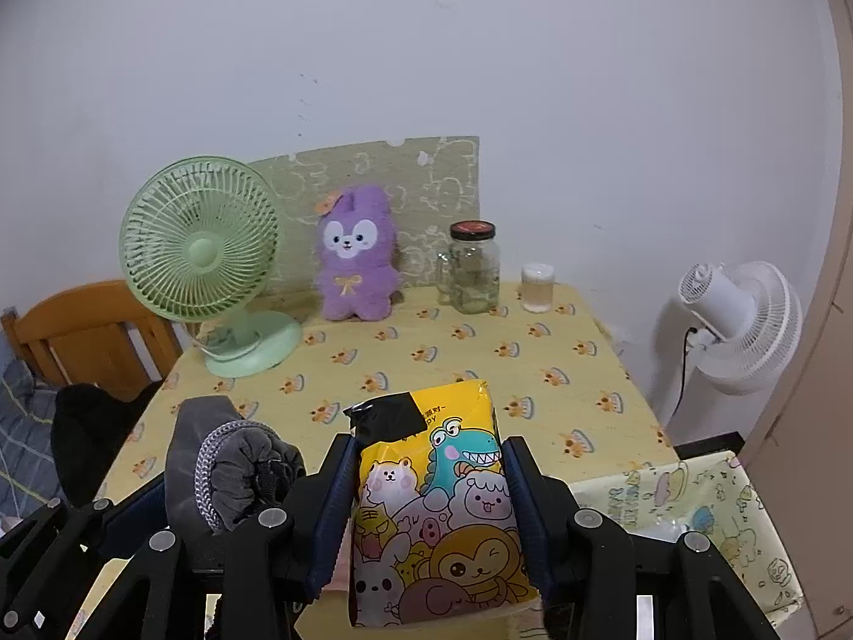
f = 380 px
Q: To slide the yellow tissue pack horizontally in the image until it touches the white fan seen at (738, 323), which way does the yellow tissue pack move, left or right?
A) left
B) right
A: B
Q: If the white fan seen at (738, 323) slid into the pouch, which way would the pouch get knocked from the camera's view, right or left?
A) right
B) left
A: B
Q: Would choosing the pouch be an error if the request was for whichever of the pouch and the yellow tissue pack is further left in the image?
A) no
B) yes
A: A
Q: If a robot cleared objects in order of distance from the camera, farthest first, would the green fan seen at (209, 262) be cleared before the pouch?
A) no
B) yes
A: B
Q: To approach the purple plush from the side facing the green fan seen at (209, 262), do I come in from the right or left, in the camera view?
A) left
B) right
A: A
Q: Which way do you tap the green fan seen at (209, 262), left or right in this view, to close the gap between it and the purple plush?
A) left
B) right
A: B
